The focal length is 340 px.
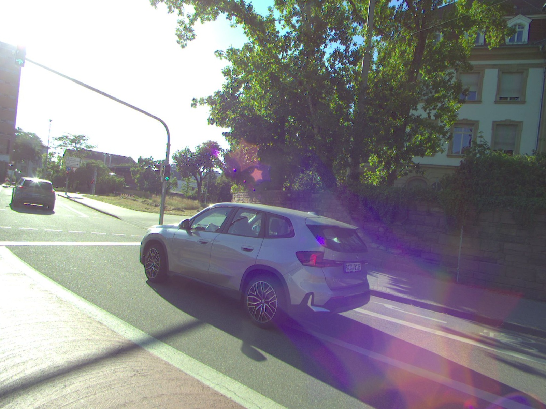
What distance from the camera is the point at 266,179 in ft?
56.4

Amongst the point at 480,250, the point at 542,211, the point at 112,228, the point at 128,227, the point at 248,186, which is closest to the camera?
the point at 542,211

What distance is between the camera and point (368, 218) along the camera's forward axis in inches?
457

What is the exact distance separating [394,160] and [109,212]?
19.2 meters

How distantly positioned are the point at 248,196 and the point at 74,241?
1081 centimetres

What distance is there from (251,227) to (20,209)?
60.7ft

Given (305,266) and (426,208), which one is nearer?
(305,266)

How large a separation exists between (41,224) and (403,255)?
43.3 ft

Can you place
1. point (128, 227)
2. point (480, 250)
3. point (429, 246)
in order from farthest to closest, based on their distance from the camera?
point (128, 227) > point (429, 246) > point (480, 250)

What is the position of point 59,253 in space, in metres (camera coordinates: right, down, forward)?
(-4.95, 1.09, 7.78)

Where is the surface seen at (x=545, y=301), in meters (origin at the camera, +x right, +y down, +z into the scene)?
(6.70, 2.29, 8.23)

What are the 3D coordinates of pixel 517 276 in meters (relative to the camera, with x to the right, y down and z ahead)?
(6.31, 1.78, 8.65)

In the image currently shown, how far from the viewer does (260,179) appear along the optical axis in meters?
17.1

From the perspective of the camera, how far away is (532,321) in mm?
6506

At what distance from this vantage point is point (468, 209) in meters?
9.37

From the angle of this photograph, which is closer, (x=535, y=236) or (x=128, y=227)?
(x=535, y=236)

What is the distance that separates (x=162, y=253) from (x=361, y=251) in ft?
11.5

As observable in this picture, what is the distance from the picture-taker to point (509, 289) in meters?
8.72

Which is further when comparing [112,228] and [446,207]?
[112,228]

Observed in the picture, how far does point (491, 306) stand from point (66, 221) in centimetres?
1634

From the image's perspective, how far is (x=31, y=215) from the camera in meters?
15.5

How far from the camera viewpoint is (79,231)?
12.2 metres

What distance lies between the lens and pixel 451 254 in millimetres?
9686
